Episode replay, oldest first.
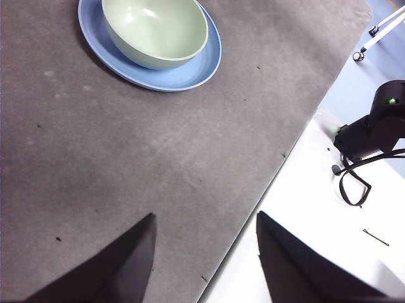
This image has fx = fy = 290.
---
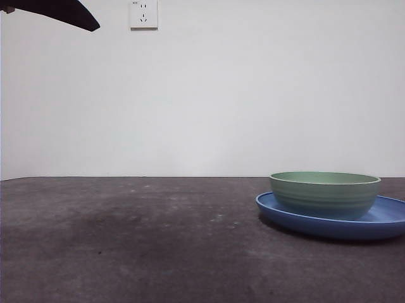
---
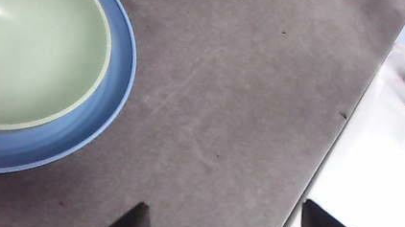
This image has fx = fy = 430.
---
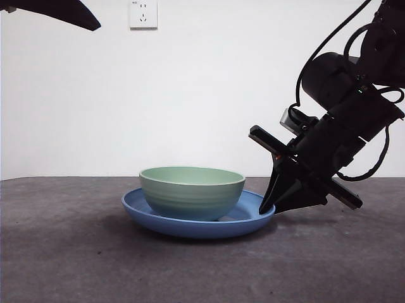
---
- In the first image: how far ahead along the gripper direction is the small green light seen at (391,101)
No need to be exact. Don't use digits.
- twenty-nine centimetres
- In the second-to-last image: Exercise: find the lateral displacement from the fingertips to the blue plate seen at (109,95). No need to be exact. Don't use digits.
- left: eight centimetres
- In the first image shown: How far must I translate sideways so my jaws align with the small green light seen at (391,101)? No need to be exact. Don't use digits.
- right: twenty-five centimetres
